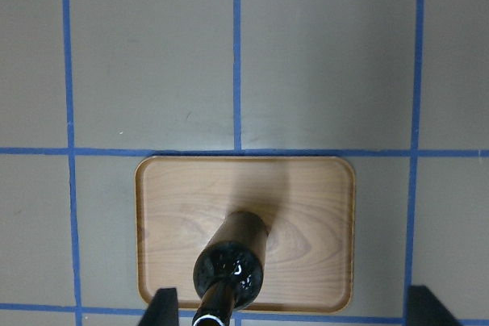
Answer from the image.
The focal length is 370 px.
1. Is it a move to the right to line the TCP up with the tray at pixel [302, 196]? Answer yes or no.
Yes.
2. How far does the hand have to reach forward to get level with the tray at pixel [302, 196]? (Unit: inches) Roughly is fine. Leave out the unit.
14
